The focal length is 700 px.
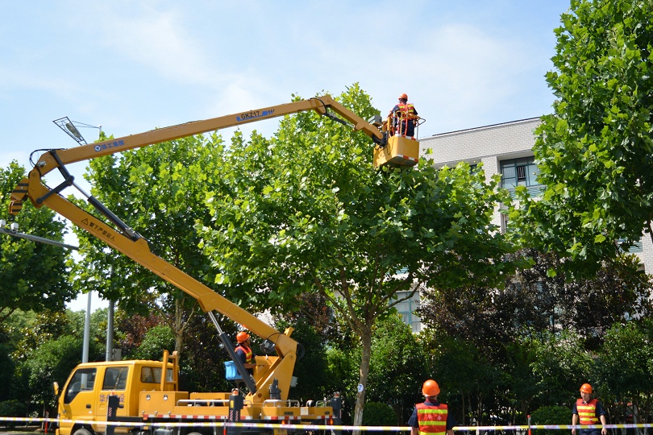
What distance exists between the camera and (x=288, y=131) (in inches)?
793

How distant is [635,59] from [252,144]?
10.4 m

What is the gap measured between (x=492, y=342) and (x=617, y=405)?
401 centimetres

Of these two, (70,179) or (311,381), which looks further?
(311,381)

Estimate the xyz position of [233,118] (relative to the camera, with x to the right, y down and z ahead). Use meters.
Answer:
(-2.15, -2.28, 16.11)

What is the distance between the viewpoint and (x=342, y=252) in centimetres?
1816

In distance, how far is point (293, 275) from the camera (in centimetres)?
1803

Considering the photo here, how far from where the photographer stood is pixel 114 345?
97.6ft

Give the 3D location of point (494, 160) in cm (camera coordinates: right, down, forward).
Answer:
(782, -264, 3265)

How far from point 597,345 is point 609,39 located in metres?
9.90

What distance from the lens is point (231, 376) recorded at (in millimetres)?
14085

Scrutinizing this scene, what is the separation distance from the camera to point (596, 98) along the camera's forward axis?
14.9 m

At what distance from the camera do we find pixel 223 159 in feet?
72.3

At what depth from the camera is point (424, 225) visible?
702 inches

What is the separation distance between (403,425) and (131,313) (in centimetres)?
1009

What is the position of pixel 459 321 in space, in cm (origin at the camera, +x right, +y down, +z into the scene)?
(418, 325, 2188)

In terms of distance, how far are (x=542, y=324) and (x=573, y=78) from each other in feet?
30.4

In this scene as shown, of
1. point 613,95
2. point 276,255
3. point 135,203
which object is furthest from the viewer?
point 135,203

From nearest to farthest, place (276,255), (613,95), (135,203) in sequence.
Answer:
(613,95), (276,255), (135,203)

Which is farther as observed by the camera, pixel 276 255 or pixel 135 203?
pixel 135 203

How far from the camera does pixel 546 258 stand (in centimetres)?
2230

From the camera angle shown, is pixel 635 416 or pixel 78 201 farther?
pixel 78 201

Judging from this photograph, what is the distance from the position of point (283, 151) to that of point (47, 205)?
7003 millimetres
